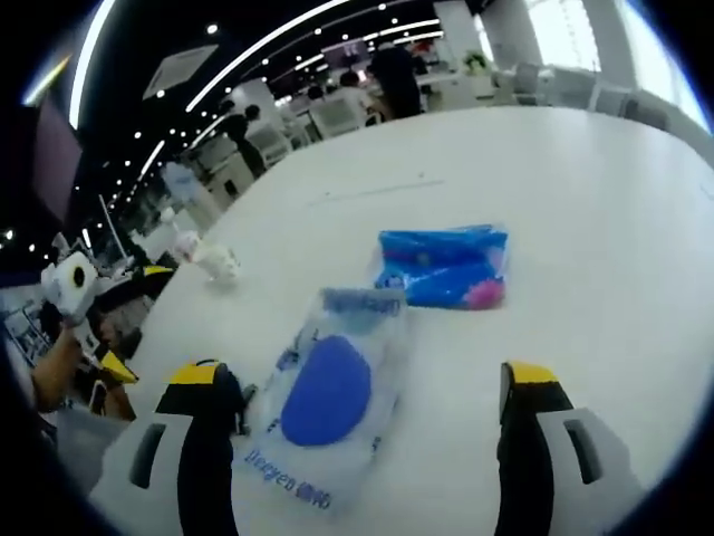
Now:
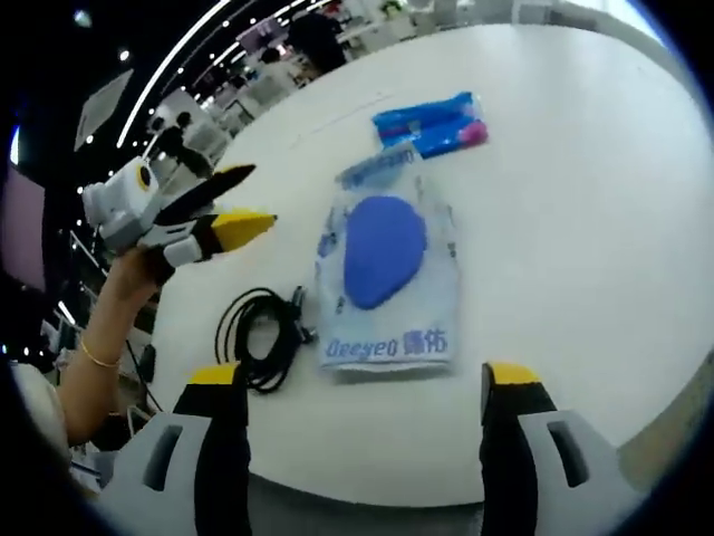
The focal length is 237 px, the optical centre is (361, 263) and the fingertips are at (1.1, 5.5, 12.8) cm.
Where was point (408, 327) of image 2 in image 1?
[308, 479]
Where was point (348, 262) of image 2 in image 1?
[293, 393]
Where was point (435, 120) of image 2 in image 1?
[450, 257]
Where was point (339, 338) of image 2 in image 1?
[260, 451]
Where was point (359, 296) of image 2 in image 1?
[287, 429]
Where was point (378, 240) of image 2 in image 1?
[323, 391]
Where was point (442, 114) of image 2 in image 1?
[462, 252]
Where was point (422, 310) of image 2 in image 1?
[325, 473]
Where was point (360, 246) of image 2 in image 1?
[308, 385]
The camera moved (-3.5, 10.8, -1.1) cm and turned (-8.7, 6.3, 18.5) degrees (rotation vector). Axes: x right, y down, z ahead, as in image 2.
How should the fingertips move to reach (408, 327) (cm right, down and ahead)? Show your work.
Match in image 1: (308, 479)
Lens distortion: too large to triangulate
Depth ≈ 15.3 cm
Right of the camera ≈ 3.2 cm
Down from the camera ≈ 4.3 cm
From the fingertips = (right, down, depth) - fingertips = (3.2, 4.3, 15.3) - (1.1, 5.5, 12.8) = (2.1, -1.2, 2.5) cm
If I closed now, would that point be between the fingertips? no
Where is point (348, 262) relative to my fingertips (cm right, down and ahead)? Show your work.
Match in image 1: (293, 393)
Lens distortion: too large to triangulate
Depth ≈ 20.7 cm
Right of the camera = (x - centre x) × depth / focal length = (348 - 361) × 20.7 / 237 = -1.1 cm
Down from the camera = (y - centre y) × depth / focal length = (262 - 263) × 20.7 / 237 = -0.1 cm
From the fingertips = (right, down, depth) - fingertips = (-1.1, -0.1, 20.7) - (1.1, 5.5, 12.8) = (-2.2, -5.6, 7.9) cm
If I closed now, would that point be between the fingertips? no
